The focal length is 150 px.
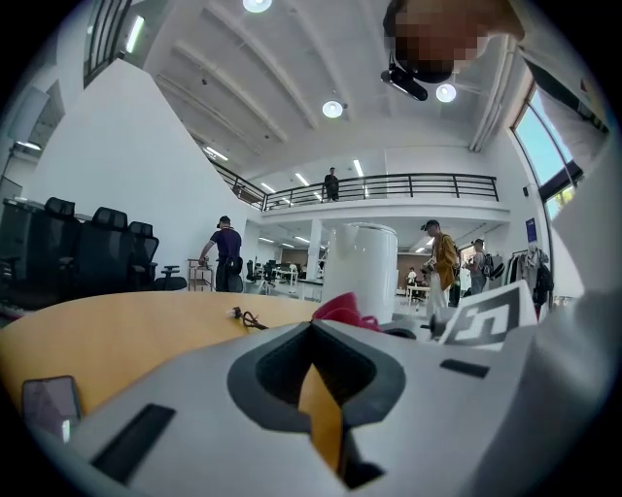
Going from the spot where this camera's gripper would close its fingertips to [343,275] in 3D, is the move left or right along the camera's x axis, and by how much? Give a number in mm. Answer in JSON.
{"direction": "right", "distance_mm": 44}

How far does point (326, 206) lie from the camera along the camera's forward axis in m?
3.83

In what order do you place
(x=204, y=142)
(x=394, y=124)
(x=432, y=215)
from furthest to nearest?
(x=204, y=142) → (x=394, y=124) → (x=432, y=215)

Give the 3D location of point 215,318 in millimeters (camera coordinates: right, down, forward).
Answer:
(-268, 198, 347)

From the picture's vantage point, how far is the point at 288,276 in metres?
6.75

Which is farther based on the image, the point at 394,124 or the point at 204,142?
the point at 204,142

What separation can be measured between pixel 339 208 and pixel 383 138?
8.684ft

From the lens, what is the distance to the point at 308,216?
412.8 centimetres

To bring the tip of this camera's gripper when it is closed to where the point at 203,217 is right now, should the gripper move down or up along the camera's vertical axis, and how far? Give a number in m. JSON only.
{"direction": "up", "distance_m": 0.596}

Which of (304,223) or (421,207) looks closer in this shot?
(421,207)

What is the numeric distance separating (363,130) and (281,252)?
6.23 metres

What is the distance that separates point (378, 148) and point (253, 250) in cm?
553.5

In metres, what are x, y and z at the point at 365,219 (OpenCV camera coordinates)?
(1.438, -0.755, 3.651)

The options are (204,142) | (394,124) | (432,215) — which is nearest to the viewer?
(432,215)

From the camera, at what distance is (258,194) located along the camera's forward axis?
498.9 cm

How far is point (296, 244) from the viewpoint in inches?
263.24

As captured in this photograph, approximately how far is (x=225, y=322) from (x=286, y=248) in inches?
279.27

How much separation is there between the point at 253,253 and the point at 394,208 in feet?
16.22

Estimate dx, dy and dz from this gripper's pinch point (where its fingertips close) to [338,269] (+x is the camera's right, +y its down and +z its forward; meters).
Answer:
(0.038, -0.020, 0.125)

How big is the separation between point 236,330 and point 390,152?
17.352ft

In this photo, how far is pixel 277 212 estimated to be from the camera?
15.060 ft

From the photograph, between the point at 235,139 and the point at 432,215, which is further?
the point at 235,139

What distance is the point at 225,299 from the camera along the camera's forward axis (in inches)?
21.47

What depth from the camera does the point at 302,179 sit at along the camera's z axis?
575.7 centimetres

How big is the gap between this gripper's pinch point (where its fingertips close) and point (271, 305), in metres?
0.55

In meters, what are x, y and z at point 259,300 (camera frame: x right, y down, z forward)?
(-0.237, 0.238, 0.632)

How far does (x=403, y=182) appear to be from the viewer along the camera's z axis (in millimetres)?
3431
